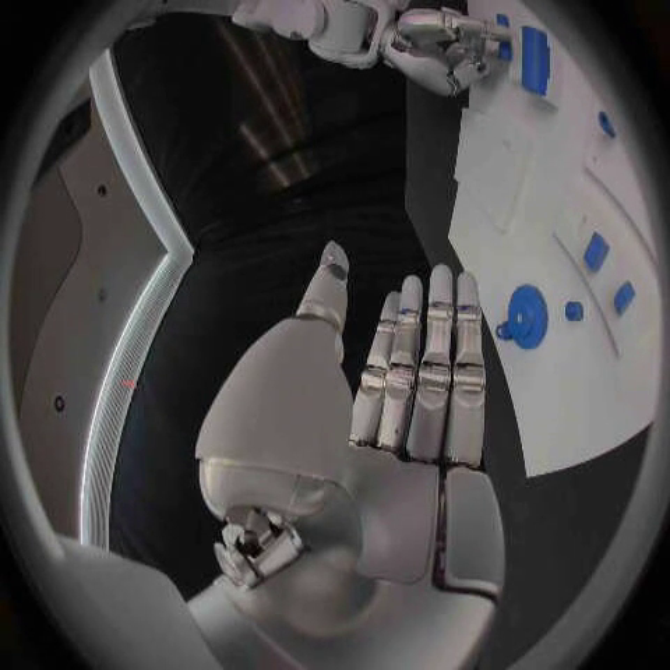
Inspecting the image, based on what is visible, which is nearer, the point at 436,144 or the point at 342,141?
the point at 436,144

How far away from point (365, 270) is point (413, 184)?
1.311ft

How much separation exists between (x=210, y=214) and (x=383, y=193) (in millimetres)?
1329

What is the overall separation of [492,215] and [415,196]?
1.341 ft

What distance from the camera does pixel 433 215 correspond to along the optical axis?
0.41 metres

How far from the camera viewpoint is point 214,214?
122.2 cm

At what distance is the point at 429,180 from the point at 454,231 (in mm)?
173

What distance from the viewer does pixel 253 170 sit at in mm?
980

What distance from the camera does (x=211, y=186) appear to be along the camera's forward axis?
1.06 m

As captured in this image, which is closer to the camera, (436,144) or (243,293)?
(436,144)

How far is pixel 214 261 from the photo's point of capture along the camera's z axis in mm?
1318

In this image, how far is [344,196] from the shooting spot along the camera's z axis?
104.6cm

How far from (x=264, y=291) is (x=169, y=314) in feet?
3.56

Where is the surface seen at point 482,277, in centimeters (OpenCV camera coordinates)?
(22.9, -7.5, 24.7)

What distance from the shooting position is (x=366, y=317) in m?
0.78

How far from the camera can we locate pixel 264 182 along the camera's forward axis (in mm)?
1030

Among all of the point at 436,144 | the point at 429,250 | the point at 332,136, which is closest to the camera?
the point at 436,144

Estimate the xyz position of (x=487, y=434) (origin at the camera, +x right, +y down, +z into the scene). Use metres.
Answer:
(0.279, 0.149, 0.271)

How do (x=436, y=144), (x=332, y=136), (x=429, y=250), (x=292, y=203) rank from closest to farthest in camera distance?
(x=436, y=144) → (x=429, y=250) → (x=332, y=136) → (x=292, y=203)

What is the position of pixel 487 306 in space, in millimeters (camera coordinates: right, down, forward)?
(232, -36, 241)

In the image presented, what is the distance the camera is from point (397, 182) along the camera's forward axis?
36.37 inches

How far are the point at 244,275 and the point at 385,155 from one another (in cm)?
101.2
